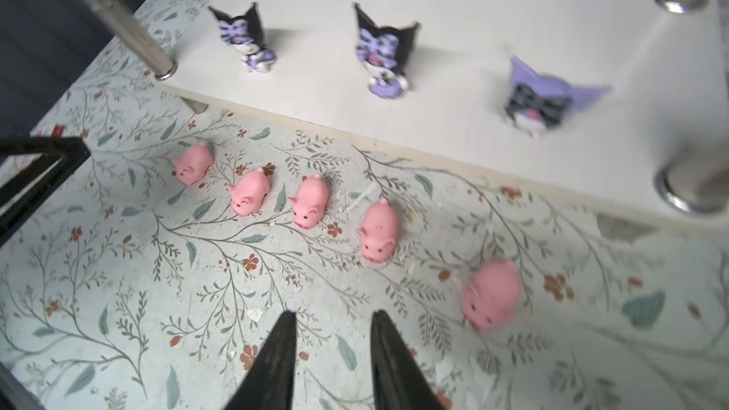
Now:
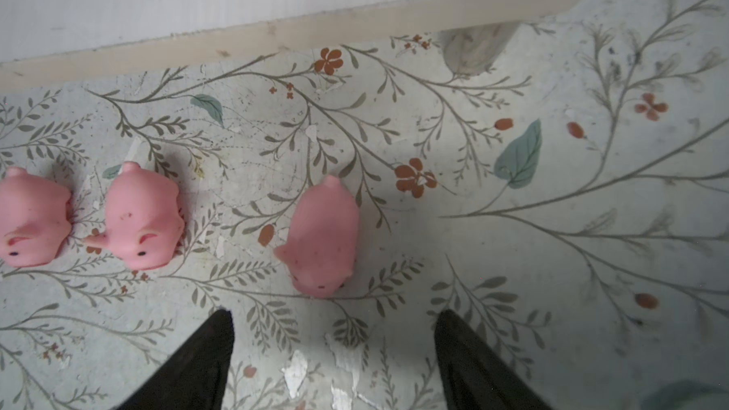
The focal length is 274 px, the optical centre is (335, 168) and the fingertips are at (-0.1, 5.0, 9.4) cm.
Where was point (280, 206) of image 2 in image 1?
[457, 262]
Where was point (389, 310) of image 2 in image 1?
[520, 362]
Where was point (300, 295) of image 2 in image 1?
[459, 322]
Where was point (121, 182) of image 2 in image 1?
[380, 207]
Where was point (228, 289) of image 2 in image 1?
[410, 295]
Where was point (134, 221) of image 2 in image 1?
[383, 232]
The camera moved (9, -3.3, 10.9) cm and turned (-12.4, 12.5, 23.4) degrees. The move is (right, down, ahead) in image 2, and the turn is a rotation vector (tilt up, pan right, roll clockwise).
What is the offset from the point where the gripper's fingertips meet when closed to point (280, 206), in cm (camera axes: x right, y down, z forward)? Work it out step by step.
Same point in image 1: (457, 262)
Lens distortion: small
Without the rotation = (457, 262) rotated by (12.4, -12.5, -23.4) degrees = (402, 158)
Disparity in x = 402 − 280 = 122 px
Pixels from centre = 402 − 335 = 67 px
Depth = (focal length × move right − pixels from centre × move ahead) ÷ disparity = (274 × 9 − 67 × 10.9) ÷ 122 = (2466 − 730.3) ÷ 122 = 1735.7 ÷ 122 = 14.2 cm
Right of the camera = (x − centre x) × depth ÷ focal length = (280 − 335) × 14.2 ÷ 274 = -2.9 cm
Down from the camera = (y − centre y) × depth ÷ focal length = (206 − 168) × 14.2 ÷ 274 = 2.0 cm
From the fingertips = (right, down, depth) − fingertips = (-2.9, 2.0, 14.2) − (-0.1, 5.0, 9.4) = (-2.8, -3.0, 4.8) cm
If I closed now, would that point be between the fingertips? no
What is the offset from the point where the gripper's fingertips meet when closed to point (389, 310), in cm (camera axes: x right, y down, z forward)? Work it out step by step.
Same point in image 1: (520, 362)
Lens distortion: small
Without the rotation = (520, 362) rotated by (12.4, -12.5, -23.4) degrees = (470, 210)
Disparity in y = 210 − 310 = -100 px
Pixels from centre = 210 − 168 = 42 px
Depth = (focal length × move down − pixels from centre × move ahead) ÷ disparity = (274 × (-3.3) − 42 × 10.9) ÷ (-100) = (-904.2 − 457.8) ÷ (-100) = -1362 ÷ (-100) = 13.6 cm
Right of the camera ≈ 2.7 cm
Down from the camera ≈ 6.6 cm
From the fingertips = (right, down, depth) − fingertips = (2.7, 6.6, 13.6) − (-0.1, 5.0, 9.4) = (2.8, 1.6, 4.2) cm
If I closed now, would that point be between the fingertips? no
